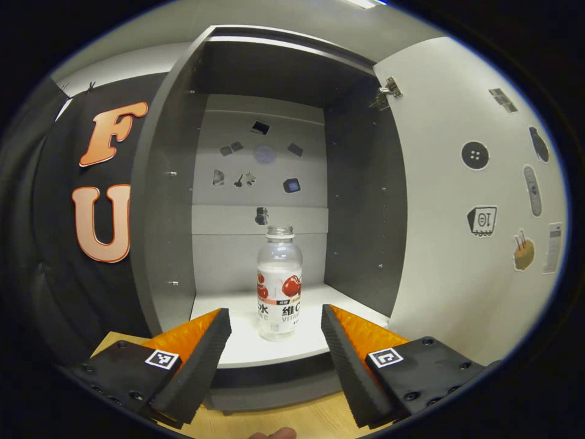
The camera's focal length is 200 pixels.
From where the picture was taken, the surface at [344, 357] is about 79 mm away.
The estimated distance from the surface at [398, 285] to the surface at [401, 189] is 173 mm.
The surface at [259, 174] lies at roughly 370 mm from the camera.
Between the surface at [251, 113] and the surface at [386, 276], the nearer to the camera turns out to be the surface at [386, 276].
